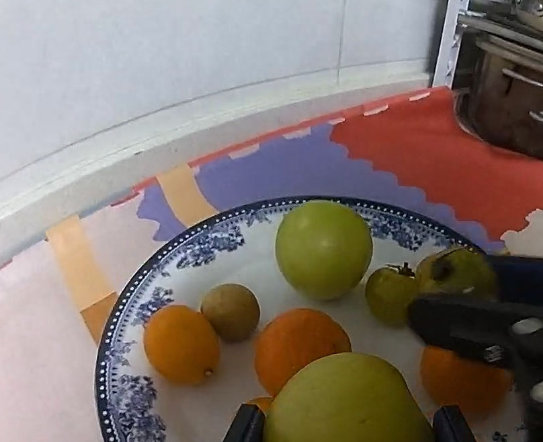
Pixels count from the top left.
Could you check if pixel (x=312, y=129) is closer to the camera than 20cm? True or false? False.
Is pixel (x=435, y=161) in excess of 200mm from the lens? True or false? True.
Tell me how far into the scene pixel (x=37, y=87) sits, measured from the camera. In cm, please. Around 22.5cm.
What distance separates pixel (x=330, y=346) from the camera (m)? Around 0.150m.
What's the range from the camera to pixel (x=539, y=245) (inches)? Around 9.8in.
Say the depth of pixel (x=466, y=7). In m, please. Around 0.359m.
